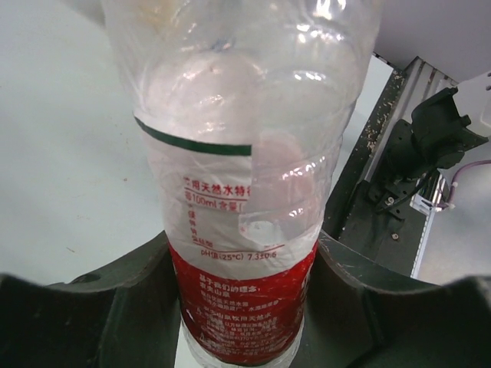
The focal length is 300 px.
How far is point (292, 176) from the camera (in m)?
0.074
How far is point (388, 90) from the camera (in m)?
0.611
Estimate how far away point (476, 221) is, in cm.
50.5
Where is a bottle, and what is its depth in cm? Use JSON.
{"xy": [244, 87], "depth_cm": 6.5}
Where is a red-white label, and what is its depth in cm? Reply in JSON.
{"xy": [246, 321], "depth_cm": 9.5}
